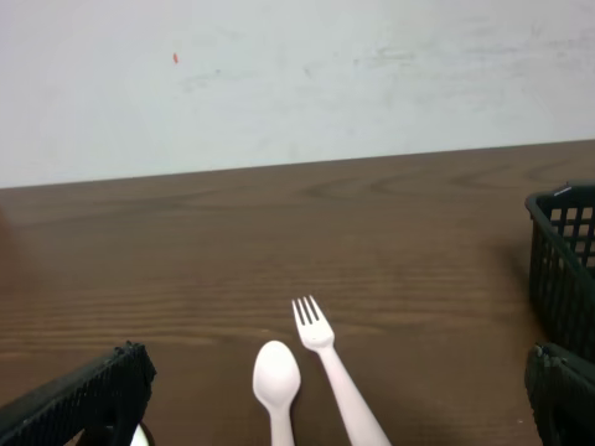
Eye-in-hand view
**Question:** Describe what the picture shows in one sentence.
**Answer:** A white spoon and a white fork lie on a dark wooden surface between two black gripper fingers, with a dark basket at the right and a pale wall behind.

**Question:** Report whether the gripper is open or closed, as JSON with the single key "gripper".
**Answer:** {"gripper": "open"}

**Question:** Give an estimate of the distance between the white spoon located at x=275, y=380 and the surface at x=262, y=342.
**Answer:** roughly 47mm

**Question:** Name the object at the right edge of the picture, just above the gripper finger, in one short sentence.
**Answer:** It is a dark basket with slotted openings.

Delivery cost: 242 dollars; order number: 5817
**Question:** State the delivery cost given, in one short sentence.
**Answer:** The delivery cost is 242 dollars.

